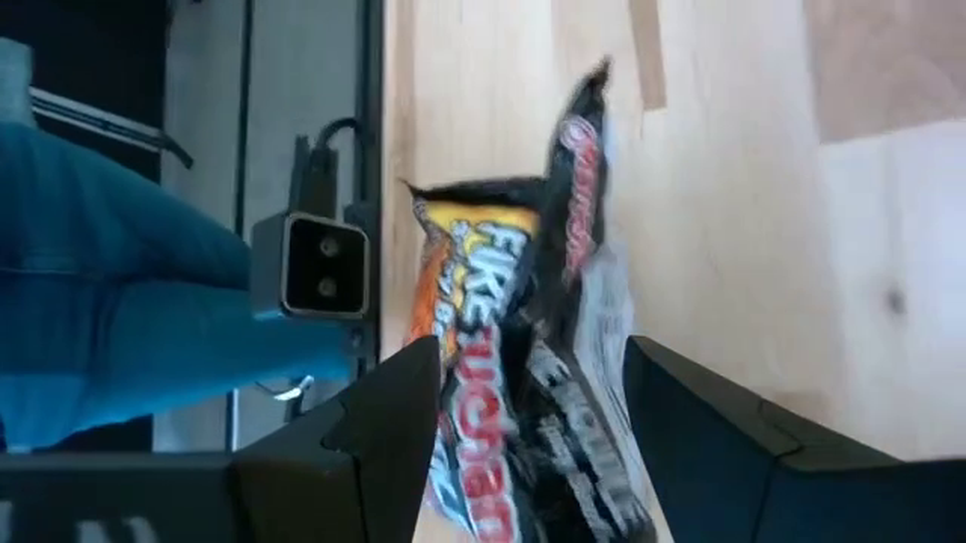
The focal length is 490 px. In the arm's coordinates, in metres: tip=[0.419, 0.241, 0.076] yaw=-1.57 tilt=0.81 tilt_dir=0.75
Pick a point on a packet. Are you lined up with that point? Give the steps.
Packet: pixel (513, 347)
Where the gripper would land if lowered vertically: (554, 358)
Offset right in the image ≈ -0.009 m
Offset up in the image ≈ 0.003 m
Image right, in the arm's axes = (cos(yaw), sin(yaw)) = (cos(-1.57), sin(-1.57)) = (0.001, -1.000)
Image up, in the arm's axes = (-sin(yaw), cos(yaw)) = (1.000, 0.001)
Move = offset right × image right + offset up × image up = -0.009 × (0.001, -1.000) + 0.003 × (1.000, 0.001) = (0.003, 0.009) m
Target = tip + move = (0.419, 0.241) + (0.003, 0.009) = (0.422, 0.250) m
Distance to move = √(0.003² + 0.009²) = 0.009 m
Lined up (within 0.02 m)? 0.009 < 0.02, so yes
